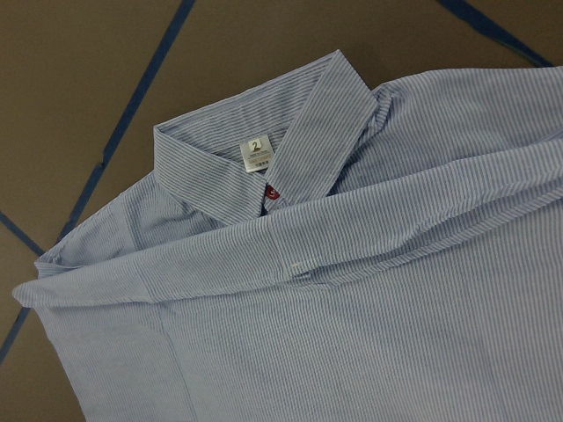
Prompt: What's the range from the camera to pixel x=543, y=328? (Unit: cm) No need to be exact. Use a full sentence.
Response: The camera is separated from pixel x=543, y=328 by 26 cm.

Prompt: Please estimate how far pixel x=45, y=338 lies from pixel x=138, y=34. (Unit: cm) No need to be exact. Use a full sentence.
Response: Pixel x=45, y=338 and pixel x=138, y=34 are 33 cm apart.

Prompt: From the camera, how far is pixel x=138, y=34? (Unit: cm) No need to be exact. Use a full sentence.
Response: Pixel x=138, y=34 appears at a camera distance of 33 cm.

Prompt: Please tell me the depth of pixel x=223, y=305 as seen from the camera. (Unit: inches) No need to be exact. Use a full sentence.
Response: From where the picture was taken, pixel x=223, y=305 is about 13 in away.

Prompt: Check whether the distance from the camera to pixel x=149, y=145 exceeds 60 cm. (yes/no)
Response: no

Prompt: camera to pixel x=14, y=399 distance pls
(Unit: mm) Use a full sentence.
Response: Along the camera's viewing axis, pixel x=14, y=399 is 470 mm out.

